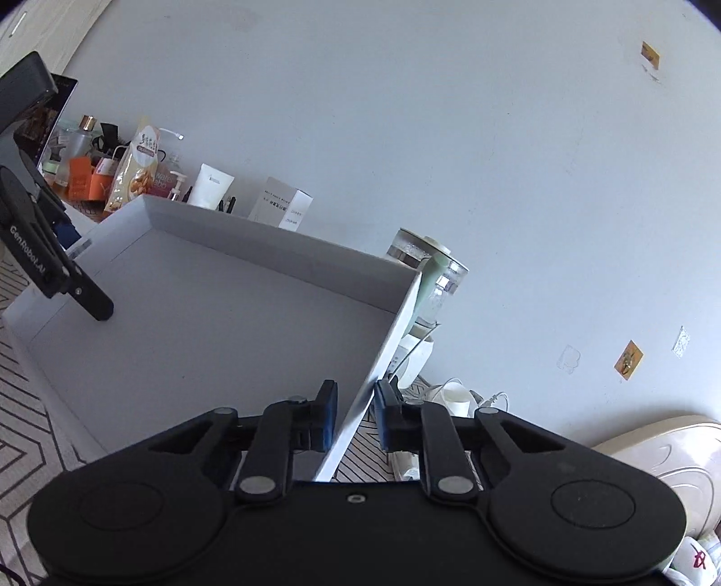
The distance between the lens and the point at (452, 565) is four centimetres.
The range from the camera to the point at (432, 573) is four centimetres.
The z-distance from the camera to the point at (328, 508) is six centimetres.
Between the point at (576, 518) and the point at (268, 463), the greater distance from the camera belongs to the point at (268, 463).
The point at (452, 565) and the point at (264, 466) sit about four centimetres from each other.
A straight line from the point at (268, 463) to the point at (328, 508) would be two centimetres long.
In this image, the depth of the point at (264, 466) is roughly six centimetres.
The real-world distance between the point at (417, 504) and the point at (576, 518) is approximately three centimetres.
